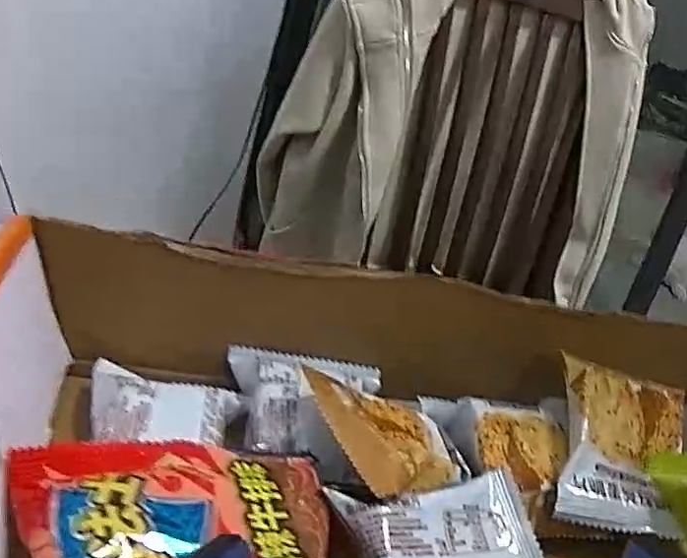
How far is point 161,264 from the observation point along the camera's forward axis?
10.87 inches

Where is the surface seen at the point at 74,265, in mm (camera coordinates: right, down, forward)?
(-104, -7, 272)

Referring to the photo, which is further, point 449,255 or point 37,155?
point 37,155

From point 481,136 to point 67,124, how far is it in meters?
0.964

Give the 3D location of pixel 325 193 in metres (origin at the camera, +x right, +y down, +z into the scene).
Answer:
(-0.027, -0.123, 1.054)

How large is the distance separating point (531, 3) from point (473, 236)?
0.377 meters

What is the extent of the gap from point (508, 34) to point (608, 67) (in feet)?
0.544

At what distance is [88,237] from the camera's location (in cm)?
26.8

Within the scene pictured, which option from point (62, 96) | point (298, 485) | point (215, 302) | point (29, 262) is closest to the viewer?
point (298, 485)

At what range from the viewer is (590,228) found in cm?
115.1

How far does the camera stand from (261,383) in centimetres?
27.5

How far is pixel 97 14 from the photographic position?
57.70 inches

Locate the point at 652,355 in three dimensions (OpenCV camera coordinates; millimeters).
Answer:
(140, 33, 314)

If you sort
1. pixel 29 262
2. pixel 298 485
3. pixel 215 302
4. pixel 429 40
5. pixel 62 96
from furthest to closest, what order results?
pixel 62 96 > pixel 429 40 > pixel 215 302 > pixel 29 262 > pixel 298 485

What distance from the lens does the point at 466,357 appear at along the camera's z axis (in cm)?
30.4

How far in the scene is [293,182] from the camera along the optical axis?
1.067 meters

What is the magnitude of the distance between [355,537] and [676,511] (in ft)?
0.409

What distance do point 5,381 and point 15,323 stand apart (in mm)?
22

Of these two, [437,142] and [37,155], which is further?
[37,155]

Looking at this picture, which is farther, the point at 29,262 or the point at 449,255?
the point at 449,255

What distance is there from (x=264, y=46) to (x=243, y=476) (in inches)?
58.35

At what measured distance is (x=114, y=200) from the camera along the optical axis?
5.470 feet

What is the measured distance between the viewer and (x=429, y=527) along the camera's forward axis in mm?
222
